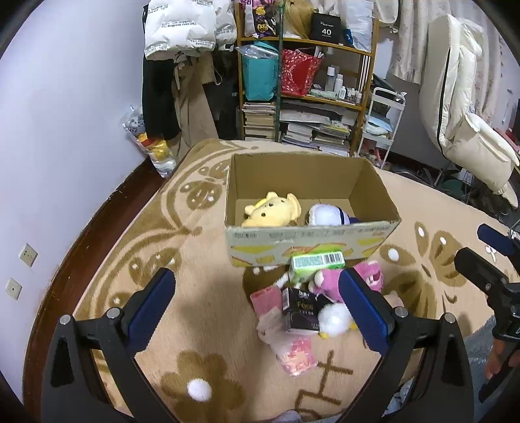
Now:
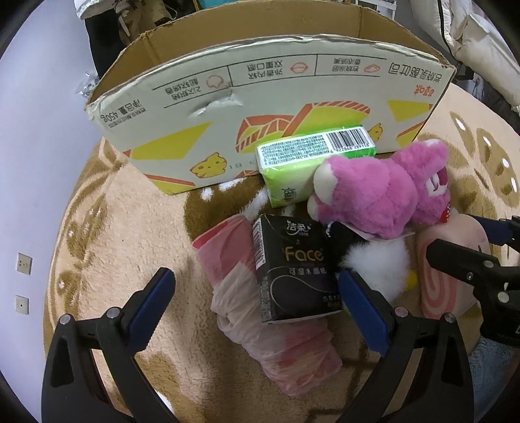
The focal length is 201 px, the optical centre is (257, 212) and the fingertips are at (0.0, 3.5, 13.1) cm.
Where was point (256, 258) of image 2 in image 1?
[283, 305]
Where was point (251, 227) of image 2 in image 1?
[281, 291]
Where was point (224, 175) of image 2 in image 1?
[269, 264]
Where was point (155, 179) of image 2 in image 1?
[234, 258]
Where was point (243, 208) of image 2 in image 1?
[276, 281]
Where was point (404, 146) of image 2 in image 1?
[366, 256]
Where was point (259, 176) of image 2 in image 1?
[285, 267]
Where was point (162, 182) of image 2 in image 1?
[237, 260]
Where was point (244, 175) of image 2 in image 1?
[279, 265]
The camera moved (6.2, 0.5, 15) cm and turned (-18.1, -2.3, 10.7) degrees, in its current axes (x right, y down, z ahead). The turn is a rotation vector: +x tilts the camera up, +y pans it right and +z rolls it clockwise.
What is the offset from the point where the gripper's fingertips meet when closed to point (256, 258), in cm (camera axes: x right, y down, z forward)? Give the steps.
Match in image 1: (283, 305)
Lens distortion: too large to triangulate
Estimated depth ≈ 11.9 cm
Right of the camera = (x - centre x) * depth / focal length = (256 - 257) * 11.9 / 201 = -0.1 cm
Down from the camera = (y - centre y) * depth / focal length = (258 - 212) * 11.9 / 201 = 2.7 cm
Offset = (right, down, depth) - fingertips = (-0.1, 2.7, 11.9) - (0.0, 3.5, 13.1) = (-0.1, -0.8, -1.2) cm
Between the fingers? yes
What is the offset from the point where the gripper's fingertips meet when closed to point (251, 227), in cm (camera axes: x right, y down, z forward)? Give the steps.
Match in image 1: (281, 291)
Lens distortion: too large to triangulate
Estimated depth ≈ 13.7 cm
Right of the camera = (x - centre x) * depth / focal length = (251 - 257) * 13.7 / 201 = -0.4 cm
Down from the camera = (y - centre y) * depth / focal length = (227 - 212) * 13.7 / 201 = 1.0 cm
Offset = (right, down, depth) - fingertips = (-0.4, 1.0, 13.7) - (0.0, 3.5, 13.1) = (-0.4, -2.5, 0.6) cm
Between the fingers? no
